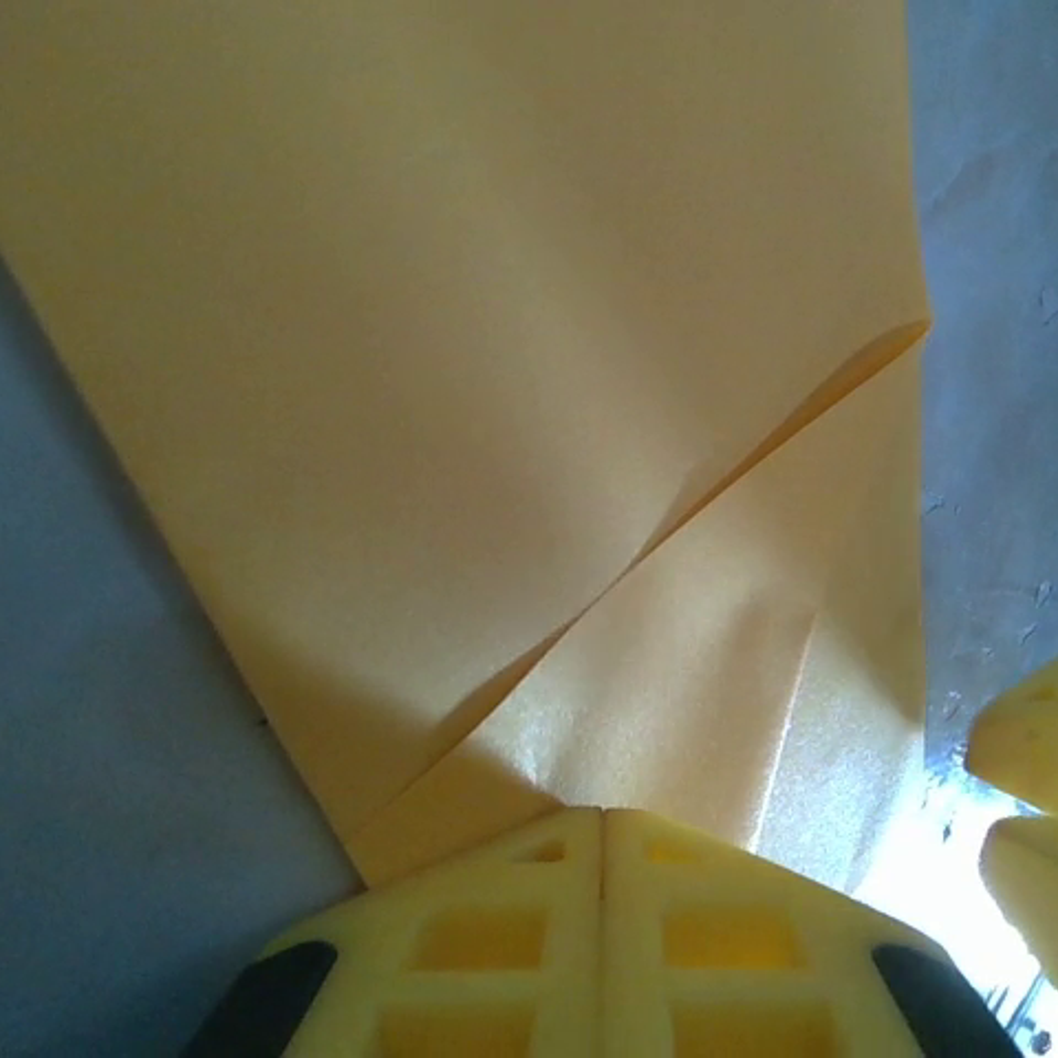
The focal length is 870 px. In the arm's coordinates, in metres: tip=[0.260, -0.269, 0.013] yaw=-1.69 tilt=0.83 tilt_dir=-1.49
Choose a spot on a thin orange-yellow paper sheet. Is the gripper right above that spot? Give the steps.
Thin orange-yellow paper sheet: pixel (483, 329)
Spot straight below the gripper: (587, 844)
Gap right in the picture ≈ -0.013 m
Gap up in the picture ≈ 0.056 m
Picture right, in the arm's axes = (cos(yaw), sin(yaw)) = (cos(-1.69), sin(-1.69)) = (-0.119, -0.993)
Picture up, in the arm's axes = (-sin(yaw), cos(yaw)) = (0.993, -0.119)
Move = gap right × picture right + gap up × picture up = -0.013 × (-0.119, -0.993) + 0.056 × (0.993, -0.119) = (0.057, 0.006) m
Goal = tip + move = (0.260, -0.269) + (0.057, 0.006) = (0.317, -0.263) m
Distance to move = √(0.057² + 0.006²) = 0.057 m
Lined up (within 0.02 m)? 0.057 ≥ 0.02, so no
